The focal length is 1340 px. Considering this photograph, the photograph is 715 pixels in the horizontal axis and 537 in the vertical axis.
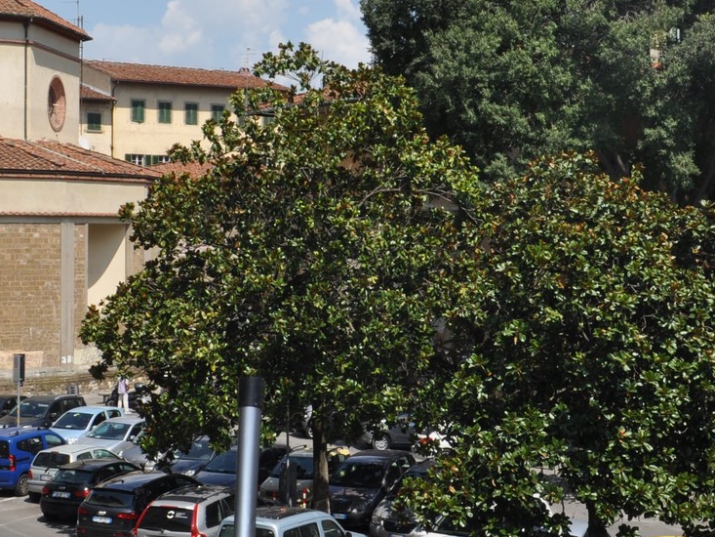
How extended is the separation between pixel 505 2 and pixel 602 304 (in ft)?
82.6

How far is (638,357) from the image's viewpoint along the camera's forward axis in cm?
1797

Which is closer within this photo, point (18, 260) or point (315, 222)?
point (315, 222)

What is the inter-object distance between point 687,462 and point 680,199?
89.4 feet

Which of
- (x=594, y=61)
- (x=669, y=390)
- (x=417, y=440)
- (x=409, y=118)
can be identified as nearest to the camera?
(x=669, y=390)

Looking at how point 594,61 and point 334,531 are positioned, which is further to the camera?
point 594,61

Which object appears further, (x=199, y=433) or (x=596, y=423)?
(x=199, y=433)

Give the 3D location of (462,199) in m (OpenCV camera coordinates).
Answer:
(2.01, -1.32, 25.66)

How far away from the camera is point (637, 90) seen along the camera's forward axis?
39849 millimetres

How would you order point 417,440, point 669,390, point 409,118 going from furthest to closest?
1. point 409,118
2. point 417,440
3. point 669,390

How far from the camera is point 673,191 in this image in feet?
141

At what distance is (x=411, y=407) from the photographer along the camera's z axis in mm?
24117

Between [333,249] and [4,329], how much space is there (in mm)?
25804

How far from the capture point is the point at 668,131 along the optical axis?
132 ft

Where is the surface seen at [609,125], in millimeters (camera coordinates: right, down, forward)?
(7646, -4355, 40826)

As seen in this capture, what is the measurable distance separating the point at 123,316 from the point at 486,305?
9.04 metres

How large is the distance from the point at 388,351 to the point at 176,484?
5.39m

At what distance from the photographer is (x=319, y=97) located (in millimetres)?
26623

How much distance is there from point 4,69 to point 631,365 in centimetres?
3882

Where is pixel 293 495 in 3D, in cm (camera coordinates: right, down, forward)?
(-140, 492, 2917)

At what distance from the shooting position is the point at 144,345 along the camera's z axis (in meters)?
25.7

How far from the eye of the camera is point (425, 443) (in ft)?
71.2

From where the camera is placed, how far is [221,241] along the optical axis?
1015 inches
